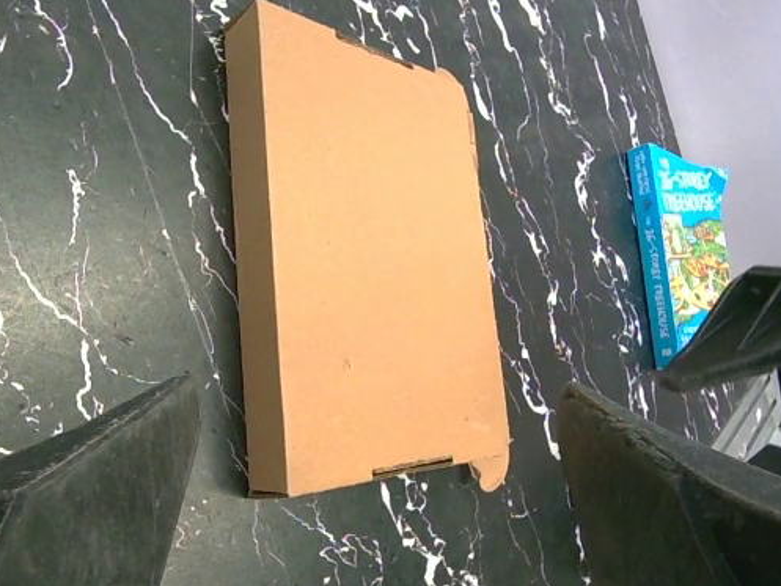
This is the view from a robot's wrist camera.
What is the Euclidean distance from the gripper fingertips to the box located at (370, 333), in mm? Answer in JSON. Answer: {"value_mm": 113}
